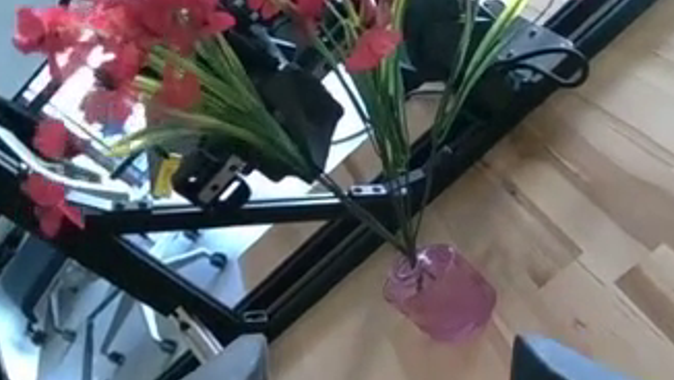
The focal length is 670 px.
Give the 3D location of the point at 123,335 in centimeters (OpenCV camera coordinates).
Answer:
(-91.7, 62.7, 284.6)

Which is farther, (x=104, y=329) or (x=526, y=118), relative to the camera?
(x=104, y=329)

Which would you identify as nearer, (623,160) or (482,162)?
(623,160)

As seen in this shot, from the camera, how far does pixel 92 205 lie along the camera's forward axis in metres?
0.593

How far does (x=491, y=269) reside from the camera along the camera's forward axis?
56.5 centimetres

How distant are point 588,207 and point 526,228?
2.16 inches

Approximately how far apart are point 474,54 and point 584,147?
124mm

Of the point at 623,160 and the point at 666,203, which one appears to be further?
the point at 623,160

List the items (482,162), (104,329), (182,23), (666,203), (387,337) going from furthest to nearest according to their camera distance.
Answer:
(104,329) > (482,162) > (387,337) > (666,203) > (182,23)

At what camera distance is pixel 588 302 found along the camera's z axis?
48.2 cm

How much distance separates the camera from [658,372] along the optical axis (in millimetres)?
414

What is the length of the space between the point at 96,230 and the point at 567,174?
0.415 m

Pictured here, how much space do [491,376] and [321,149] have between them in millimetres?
216

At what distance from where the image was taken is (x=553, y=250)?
0.532 meters

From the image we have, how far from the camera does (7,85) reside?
9.828ft

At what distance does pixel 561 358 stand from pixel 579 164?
0.514 meters

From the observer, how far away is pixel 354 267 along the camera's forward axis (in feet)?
2.279

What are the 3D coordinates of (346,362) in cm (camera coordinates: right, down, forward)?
(0.9, 16.1, 61.6)

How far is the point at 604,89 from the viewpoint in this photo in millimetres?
610

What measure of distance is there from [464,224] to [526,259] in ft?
0.290

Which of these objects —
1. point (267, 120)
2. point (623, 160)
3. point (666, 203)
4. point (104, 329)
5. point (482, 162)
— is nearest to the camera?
point (267, 120)

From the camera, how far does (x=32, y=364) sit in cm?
331.9

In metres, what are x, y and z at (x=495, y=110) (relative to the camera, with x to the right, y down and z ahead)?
(0.151, -0.075, 0.651)
